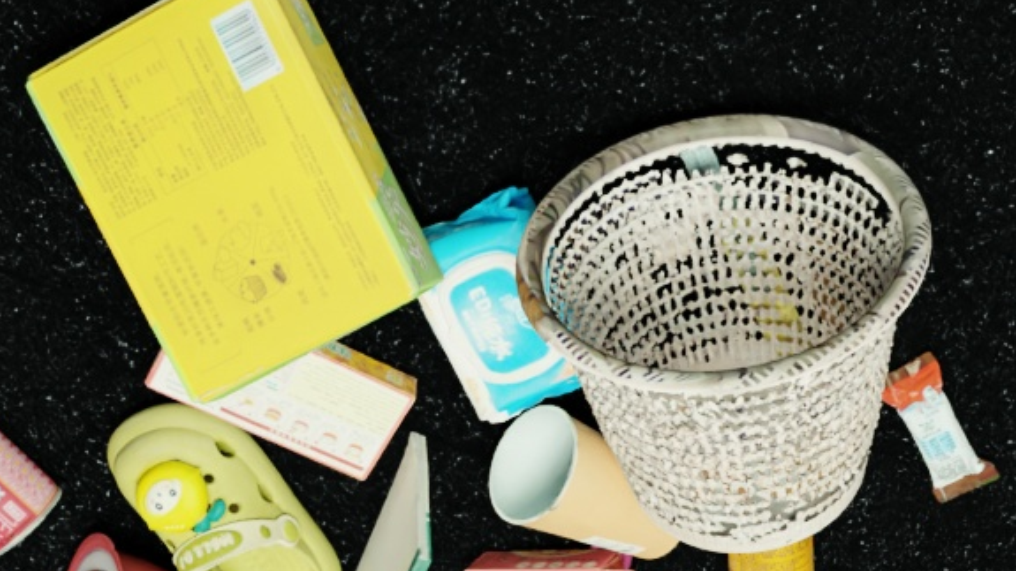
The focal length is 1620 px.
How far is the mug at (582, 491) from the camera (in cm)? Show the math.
Edge pixels: (488, 487), (677, 541)
Real span ~ 12.8 cm
Apparent span = sqrt((677 - 488)**2 + (541 - 487)**2) = 197 px
Depth = focal length * real span / apparent span = 1620 * 12.8 / 197 = 105.3 cm
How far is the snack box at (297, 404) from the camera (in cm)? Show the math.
Edge pixels: (161, 353), (386, 450)
Real span ~ 15.8 cm
Apparent span = sqrt((386 - 161)**2 + (450 - 353)**2) = 245 px
Depth = focal length * real span / apparent span = 1620 * 15.8 / 245 = 104.5 cm
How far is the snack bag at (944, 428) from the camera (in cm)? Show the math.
Edge pixels: (904, 364), (972, 491)
Real span ~ 9.5 cm
Apparent span = sqrt((972 - 904)**2 + (491 - 364)**2) = 144 px
Depth = focal length * real span / apparent span = 1620 * 9.5 / 144 = 106.9 cm
